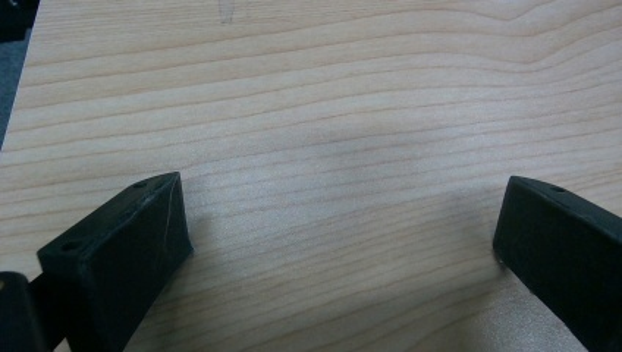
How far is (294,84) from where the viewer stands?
0.397 ft

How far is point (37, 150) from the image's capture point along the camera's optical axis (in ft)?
0.362

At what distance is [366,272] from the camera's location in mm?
93

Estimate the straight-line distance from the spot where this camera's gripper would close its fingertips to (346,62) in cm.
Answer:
5.4

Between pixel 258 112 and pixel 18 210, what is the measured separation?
8.4 cm

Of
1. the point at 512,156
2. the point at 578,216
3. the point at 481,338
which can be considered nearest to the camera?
the point at 578,216

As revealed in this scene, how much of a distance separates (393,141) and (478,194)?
3.2cm

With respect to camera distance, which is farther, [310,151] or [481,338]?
[310,151]

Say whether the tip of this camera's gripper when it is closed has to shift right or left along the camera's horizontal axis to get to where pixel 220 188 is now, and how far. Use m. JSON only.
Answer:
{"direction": "left", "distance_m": 0.039}

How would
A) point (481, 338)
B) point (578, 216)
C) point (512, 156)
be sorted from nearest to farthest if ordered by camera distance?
point (578, 216) → point (481, 338) → point (512, 156)

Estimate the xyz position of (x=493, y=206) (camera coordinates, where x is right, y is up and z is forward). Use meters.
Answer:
(0.058, -0.010, 0.101)

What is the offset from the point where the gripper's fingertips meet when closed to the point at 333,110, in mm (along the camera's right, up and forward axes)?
(-1, 31, 2)

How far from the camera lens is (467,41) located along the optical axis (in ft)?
0.425

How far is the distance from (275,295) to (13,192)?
9.3cm

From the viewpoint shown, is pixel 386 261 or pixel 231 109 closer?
pixel 386 261

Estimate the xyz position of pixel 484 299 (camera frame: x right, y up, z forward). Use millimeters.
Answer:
(49, -35, 90)

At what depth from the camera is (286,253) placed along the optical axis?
0.096 metres

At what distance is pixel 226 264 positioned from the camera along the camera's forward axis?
0.094m

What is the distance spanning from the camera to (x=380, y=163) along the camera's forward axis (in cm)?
10.7

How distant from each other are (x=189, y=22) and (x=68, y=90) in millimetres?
54

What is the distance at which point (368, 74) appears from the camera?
123 millimetres

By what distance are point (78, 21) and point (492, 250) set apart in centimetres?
18.2

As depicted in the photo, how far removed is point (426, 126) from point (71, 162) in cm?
12.4

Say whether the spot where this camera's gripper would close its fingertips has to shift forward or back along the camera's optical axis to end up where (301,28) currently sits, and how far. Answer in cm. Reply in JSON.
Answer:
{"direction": "forward", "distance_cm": 1.9}

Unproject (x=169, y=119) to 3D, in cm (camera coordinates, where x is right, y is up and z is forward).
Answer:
(-5.1, 2.1, 11.5)

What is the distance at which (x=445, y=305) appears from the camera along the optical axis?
3.53 inches

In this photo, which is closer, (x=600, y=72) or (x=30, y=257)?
(x=30, y=257)
